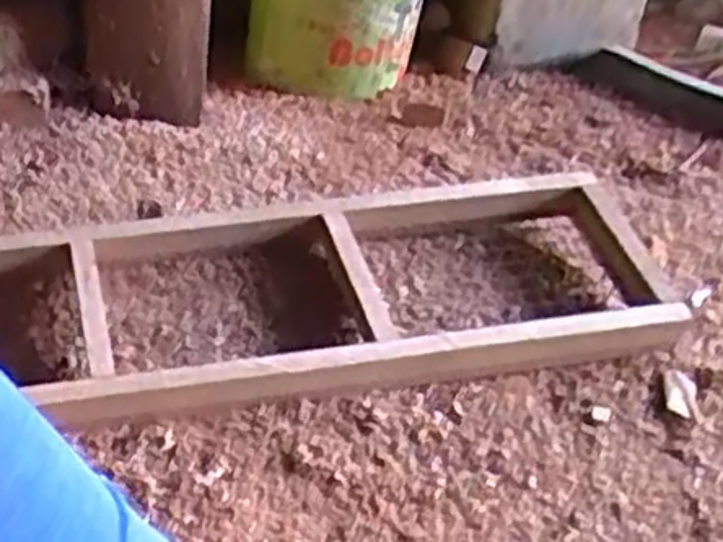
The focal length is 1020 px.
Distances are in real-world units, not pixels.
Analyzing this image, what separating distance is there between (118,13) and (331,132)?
0.768 feet

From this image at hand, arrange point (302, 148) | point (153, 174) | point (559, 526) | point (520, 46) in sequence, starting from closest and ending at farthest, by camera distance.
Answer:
point (559, 526) < point (153, 174) < point (302, 148) < point (520, 46)

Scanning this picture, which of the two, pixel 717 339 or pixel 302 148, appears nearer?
pixel 717 339

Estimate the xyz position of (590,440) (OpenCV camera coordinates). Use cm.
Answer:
(15.1, 11.5, 71.8)

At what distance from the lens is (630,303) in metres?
0.771

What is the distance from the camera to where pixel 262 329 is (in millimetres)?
729

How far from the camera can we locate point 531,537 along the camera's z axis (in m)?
0.647

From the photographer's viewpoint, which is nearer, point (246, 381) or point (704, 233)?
point (246, 381)

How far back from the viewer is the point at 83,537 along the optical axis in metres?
0.237

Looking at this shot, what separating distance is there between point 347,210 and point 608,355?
0.709 feet

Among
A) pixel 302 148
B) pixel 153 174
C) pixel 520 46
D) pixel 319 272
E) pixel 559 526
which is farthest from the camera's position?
pixel 520 46

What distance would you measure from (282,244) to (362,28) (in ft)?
1.064

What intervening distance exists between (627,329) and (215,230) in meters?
0.304

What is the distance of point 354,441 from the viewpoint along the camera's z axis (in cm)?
67.2

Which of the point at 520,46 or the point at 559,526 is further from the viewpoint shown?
the point at 520,46

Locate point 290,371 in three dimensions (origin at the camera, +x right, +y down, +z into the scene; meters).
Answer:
(-0.047, 0.067, 0.674)

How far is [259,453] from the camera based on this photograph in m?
0.657

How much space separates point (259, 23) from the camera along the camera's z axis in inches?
41.22

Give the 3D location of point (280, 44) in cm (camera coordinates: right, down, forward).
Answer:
(-8.2, -22.6, 102.4)

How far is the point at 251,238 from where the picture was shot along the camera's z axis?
2.539ft

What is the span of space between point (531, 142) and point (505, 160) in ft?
0.156

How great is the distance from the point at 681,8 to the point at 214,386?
1.039 m

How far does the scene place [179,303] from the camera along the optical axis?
29.28 inches
